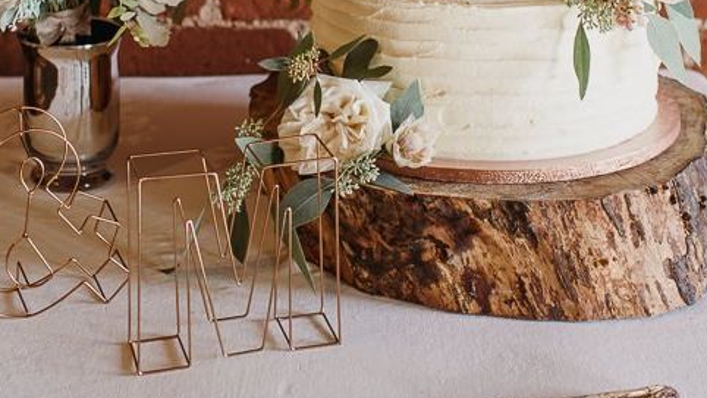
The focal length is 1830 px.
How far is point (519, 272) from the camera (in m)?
1.456
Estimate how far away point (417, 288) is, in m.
1.478
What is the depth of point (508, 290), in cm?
145.8
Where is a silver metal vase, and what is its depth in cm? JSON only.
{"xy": [75, 102], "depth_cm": 167.4}
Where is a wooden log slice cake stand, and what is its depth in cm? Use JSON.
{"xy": [550, 232], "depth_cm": 144.4}
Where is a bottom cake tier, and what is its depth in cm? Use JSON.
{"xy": [493, 63], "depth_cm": 148.6}
